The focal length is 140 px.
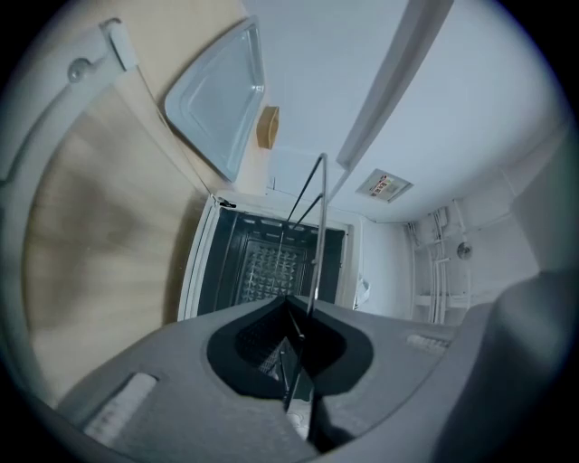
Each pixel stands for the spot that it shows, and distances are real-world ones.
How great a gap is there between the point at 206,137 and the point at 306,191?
1.664m

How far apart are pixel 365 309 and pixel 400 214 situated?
149.8 centimetres

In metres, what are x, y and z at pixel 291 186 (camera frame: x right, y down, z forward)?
(0.069, -0.551, 1.730)

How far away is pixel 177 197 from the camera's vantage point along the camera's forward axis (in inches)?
5.91

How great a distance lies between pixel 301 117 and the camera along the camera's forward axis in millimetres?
961

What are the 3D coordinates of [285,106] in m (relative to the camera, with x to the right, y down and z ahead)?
(-0.008, -0.996, 0.885)

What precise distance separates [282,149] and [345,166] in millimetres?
685

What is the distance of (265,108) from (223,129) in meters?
0.302

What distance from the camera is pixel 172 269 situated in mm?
155

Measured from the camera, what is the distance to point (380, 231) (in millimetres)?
1955

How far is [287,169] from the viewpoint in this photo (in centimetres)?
149.0

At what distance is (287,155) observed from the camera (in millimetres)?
1325

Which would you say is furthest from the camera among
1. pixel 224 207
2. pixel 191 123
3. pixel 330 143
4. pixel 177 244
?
pixel 330 143

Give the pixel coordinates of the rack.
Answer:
(323, 212)

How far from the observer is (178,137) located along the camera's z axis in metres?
0.120

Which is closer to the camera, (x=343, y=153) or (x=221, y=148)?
(x=221, y=148)

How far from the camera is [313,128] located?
1.050m
